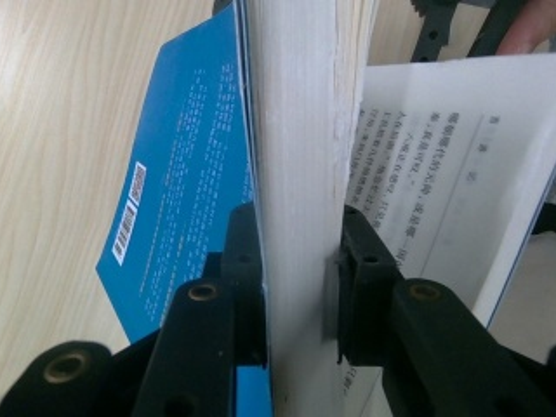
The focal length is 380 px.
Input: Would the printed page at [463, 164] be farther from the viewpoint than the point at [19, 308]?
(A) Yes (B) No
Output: B
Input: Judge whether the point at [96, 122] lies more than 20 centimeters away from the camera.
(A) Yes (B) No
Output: A
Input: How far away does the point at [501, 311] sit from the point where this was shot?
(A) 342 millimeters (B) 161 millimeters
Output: A
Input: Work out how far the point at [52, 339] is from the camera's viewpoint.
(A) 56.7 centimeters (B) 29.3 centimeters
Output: B
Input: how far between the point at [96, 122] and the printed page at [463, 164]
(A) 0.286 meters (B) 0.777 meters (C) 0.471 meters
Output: A
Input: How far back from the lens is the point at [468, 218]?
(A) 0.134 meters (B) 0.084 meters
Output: A
